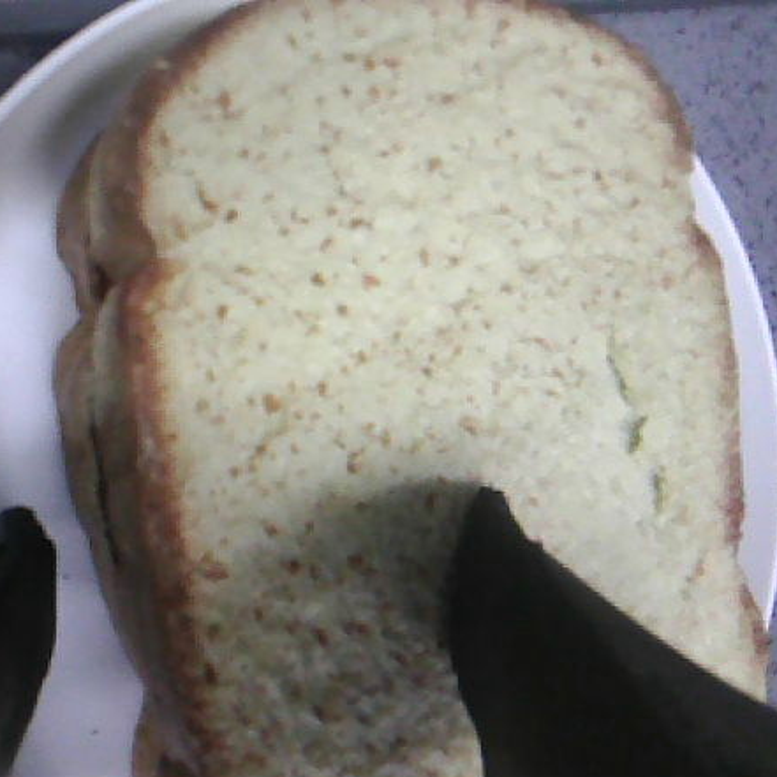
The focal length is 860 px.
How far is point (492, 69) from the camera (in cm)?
12.9
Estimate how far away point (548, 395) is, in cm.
13.0
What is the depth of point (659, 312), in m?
0.139
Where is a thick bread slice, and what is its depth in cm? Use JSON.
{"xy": [384, 247], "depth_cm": 12.0}
